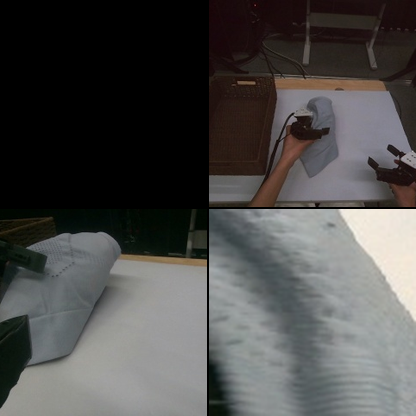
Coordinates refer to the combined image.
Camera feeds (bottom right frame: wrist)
the surface at (378, 255) depth from viewpoint: 284 millimeters
the surface at (236, 270) distance from viewpoint: 90 millimeters
straight-line distance the surface at (285, 408) to the surface at (229, 268): 28 millimeters
